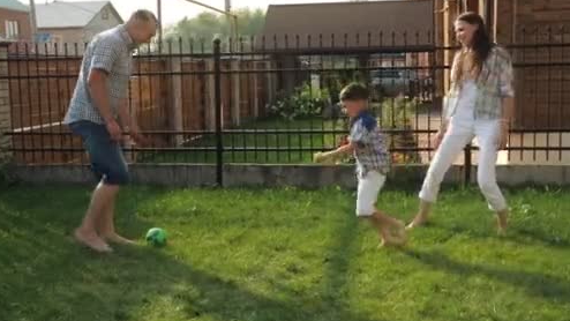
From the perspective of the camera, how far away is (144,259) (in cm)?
501

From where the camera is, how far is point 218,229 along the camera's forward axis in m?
5.88

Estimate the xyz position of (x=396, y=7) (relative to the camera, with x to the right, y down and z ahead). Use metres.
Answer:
(4.11, -5.65, 28.33)

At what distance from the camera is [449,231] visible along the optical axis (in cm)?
558

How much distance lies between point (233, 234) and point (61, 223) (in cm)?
150

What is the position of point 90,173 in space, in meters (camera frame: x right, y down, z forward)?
(-2.06, 0.14, 8.08)

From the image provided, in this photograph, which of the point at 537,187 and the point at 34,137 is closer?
the point at 537,187

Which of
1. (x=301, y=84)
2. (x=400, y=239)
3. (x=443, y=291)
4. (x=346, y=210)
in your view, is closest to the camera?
(x=443, y=291)

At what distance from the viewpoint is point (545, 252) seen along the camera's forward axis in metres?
5.03

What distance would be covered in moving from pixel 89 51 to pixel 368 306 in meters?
2.49

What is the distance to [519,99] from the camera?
8.74 m

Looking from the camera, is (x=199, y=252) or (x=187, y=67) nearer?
(x=199, y=252)

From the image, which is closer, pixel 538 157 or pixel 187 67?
pixel 538 157

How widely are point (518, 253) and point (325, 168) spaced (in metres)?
2.99

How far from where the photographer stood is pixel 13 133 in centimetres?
830

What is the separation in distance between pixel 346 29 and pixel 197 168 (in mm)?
19668

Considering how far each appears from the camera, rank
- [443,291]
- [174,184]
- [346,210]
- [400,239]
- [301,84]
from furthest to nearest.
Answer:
[301,84]
[174,184]
[346,210]
[400,239]
[443,291]

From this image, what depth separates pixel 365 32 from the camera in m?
26.6

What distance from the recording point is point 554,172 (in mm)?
7435

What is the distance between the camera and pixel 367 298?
417 cm

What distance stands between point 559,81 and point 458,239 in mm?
4225

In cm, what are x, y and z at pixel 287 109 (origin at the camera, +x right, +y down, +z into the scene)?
(5, -91, 1352)

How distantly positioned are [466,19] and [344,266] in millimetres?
1860
